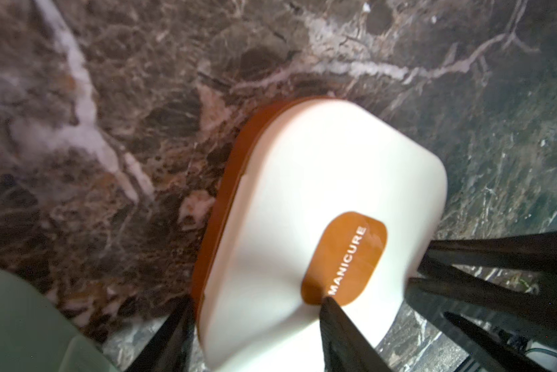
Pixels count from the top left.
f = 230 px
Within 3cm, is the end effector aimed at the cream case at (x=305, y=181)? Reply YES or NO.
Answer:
NO
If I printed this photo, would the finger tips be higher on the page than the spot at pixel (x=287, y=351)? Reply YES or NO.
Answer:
YES
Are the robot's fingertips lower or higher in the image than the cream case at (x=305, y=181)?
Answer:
lower
